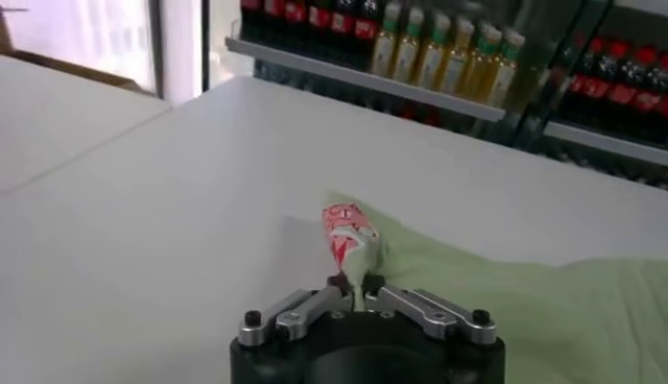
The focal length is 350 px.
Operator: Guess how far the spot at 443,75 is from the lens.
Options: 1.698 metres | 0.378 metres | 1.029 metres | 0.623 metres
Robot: 1.029 metres
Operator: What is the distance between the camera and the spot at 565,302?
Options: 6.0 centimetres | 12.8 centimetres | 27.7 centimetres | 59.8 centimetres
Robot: 27.7 centimetres
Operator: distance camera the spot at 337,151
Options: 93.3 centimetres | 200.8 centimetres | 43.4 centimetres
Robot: 43.4 centimetres
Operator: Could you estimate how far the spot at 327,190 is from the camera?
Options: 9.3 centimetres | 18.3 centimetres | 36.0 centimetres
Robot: 36.0 centimetres
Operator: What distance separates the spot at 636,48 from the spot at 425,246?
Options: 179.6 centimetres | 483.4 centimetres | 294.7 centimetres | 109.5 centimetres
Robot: 109.5 centimetres
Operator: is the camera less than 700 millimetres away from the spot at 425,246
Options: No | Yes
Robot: Yes
